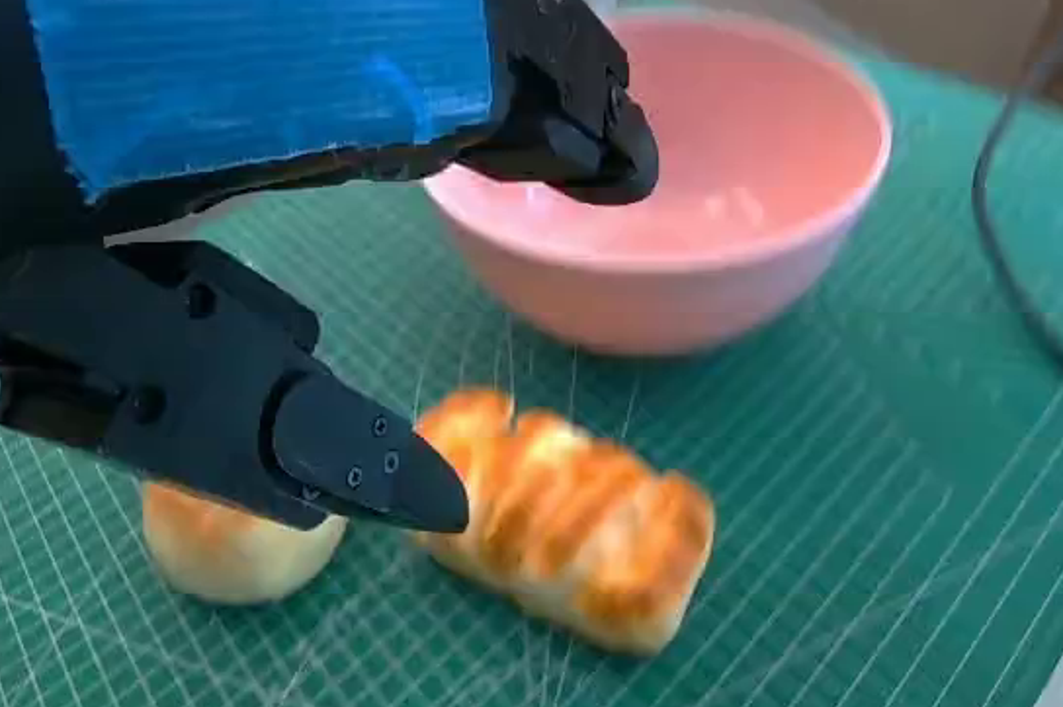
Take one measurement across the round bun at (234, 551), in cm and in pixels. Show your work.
Actual size ~ 6.3 cm
Edges: (143, 534), (320, 568)
Size in the image = sqrt((320 - 143)**2 + (568 - 534)**2) = 180 px
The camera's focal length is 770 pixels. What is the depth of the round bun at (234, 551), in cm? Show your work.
Distance from the camera = focal length * actual size / size in the image = 770 * 6.3 / 180 = 26.9 cm
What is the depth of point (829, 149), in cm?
34.2
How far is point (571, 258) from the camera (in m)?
0.266
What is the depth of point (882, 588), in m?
0.256
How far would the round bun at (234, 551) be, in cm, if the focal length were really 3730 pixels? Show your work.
Distance from the camera = focal length * actual size / size in the image = 3730 * 6.3 / 180 = 130.6 cm
